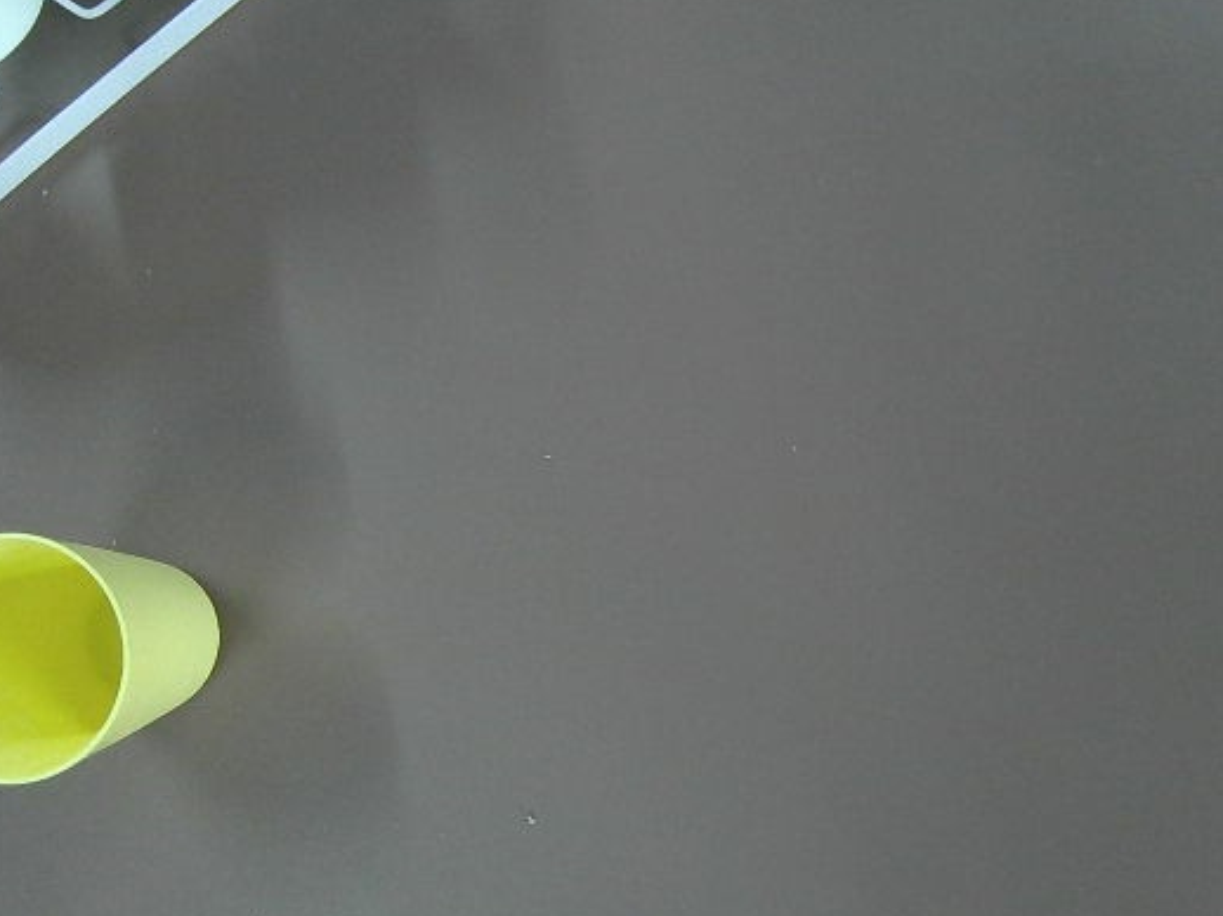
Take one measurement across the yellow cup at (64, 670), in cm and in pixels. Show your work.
Physical span ≈ 7.6 cm
Edges: (64, 544), (64, 770)
Apparent span = 770 - 544 = 226 px
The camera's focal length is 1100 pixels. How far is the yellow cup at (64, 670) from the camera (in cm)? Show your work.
Distance = focal length * physical span / apparent span = 1100 * 7.6 / 226 = 37.0 cm
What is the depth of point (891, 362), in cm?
39.9
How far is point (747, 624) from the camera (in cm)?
40.0
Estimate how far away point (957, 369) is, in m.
0.398
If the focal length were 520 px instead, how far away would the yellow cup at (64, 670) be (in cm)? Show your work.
Distance = focal length * physical span / apparent span = 520 * 7.6 / 226 = 17.5 cm
